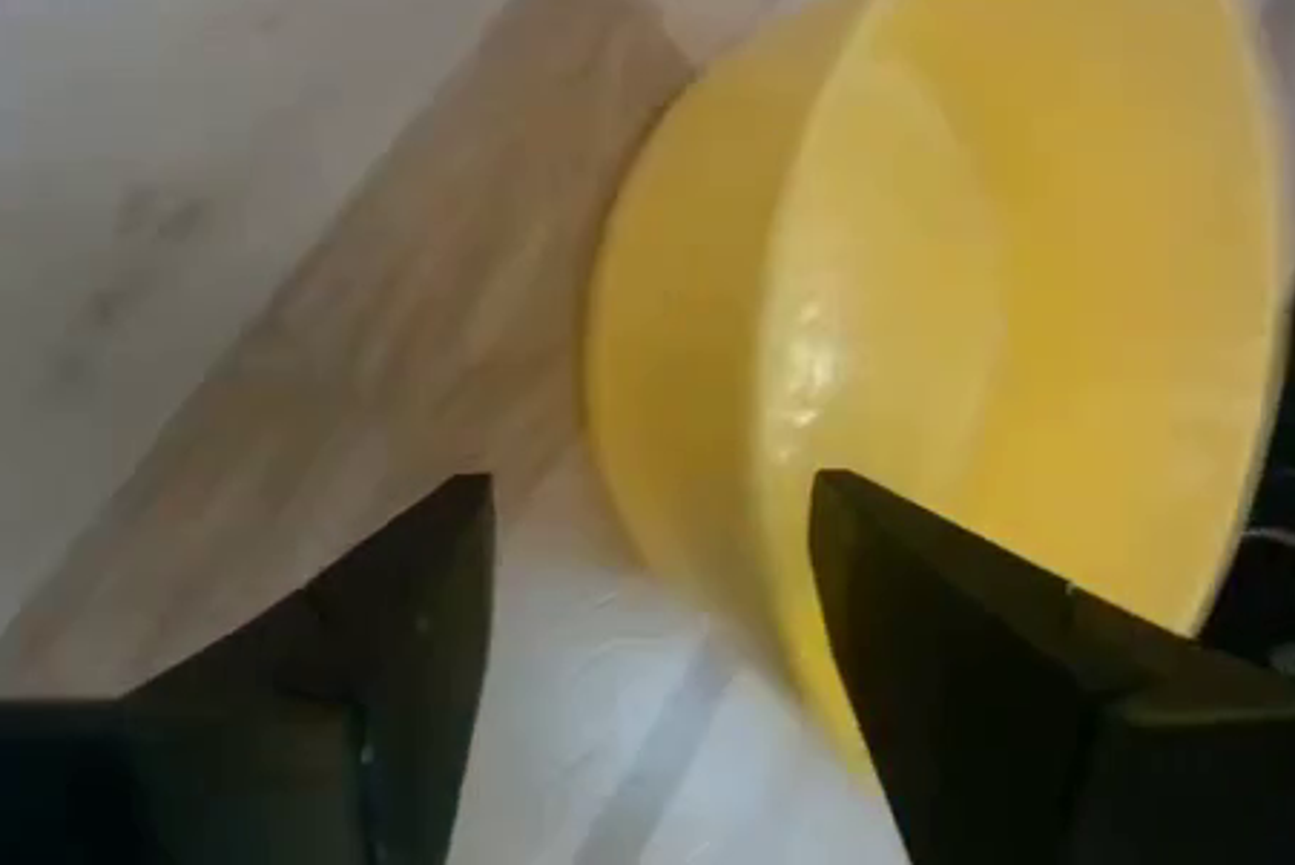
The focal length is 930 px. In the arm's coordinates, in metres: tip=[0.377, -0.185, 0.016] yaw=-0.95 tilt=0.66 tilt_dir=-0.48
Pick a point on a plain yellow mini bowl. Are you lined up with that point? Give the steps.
Plain yellow mini bowl: at (948, 262)
Spot straight below the gripper: (663, 519)
Error right in the image ≈ 0.085 m
Error up in the image ≈ 0.031 m
Image right, in the arm's axes = (cos(yaw), sin(yaw)) = (cos(-0.95), sin(-0.95)) = (0.582, -0.813)
Image up, in the arm's axes = (-sin(yaw), cos(yaw)) = (0.813, 0.582)
Move = error right * image right + error up * image up = 0.085 * (0.582, -0.813) + 0.031 * (0.813, 0.582) = (0.075, -0.051) m
Target = tip + move = (0.377, -0.185) + (0.075, -0.051) = (0.452, -0.236) m
Length of the move = sqrt(0.075^2 + (-0.051)^2) = 0.091 m
Lined up (within 0.02 m)? 0.091 >= 0.02, so no
